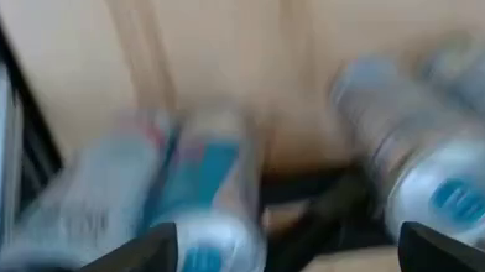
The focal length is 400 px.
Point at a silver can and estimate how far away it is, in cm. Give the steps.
Position in the image: (207, 199)
Endpoints: (151, 213), (258, 205)
Size in pixels = √((258 − 151)² + (213 − 205)²) = 107 px
Real size ≈ 4.7 cm
Depth = focal length × real size / size in pixels = 400 × 4.7 / 107 = 17.6 cm
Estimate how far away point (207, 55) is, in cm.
26.0
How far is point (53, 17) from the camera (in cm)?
24.7
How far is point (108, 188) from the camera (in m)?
0.182
